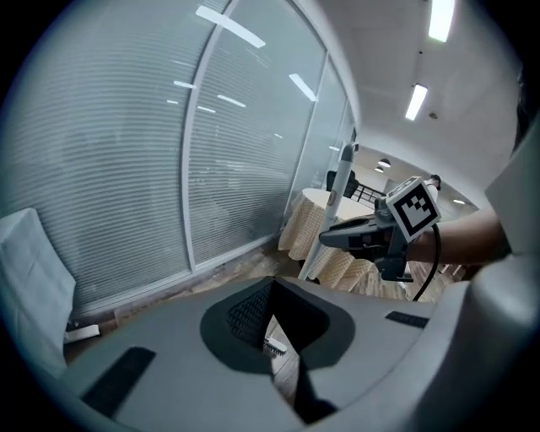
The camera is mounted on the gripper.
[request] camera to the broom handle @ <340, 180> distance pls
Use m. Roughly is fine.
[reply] approx. 0.20m
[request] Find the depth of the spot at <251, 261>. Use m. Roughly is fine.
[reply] approx. 1.20m
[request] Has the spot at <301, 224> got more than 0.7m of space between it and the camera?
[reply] yes
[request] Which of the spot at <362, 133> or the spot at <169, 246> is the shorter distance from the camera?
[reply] the spot at <169, 246>
